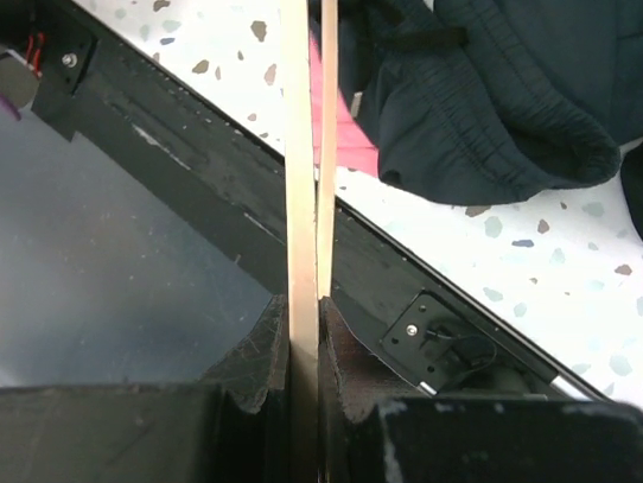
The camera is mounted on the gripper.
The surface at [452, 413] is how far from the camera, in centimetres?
It's about 3.3 cm away.

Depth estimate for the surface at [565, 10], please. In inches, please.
Roughly 11.3 in from the viewpoint.

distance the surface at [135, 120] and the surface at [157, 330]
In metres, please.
About 0.231 m, straight-line.

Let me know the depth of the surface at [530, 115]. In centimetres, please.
Close to 30.5 cm.

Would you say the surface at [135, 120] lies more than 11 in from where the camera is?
Yes.

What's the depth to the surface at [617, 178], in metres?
0.353 m or so.

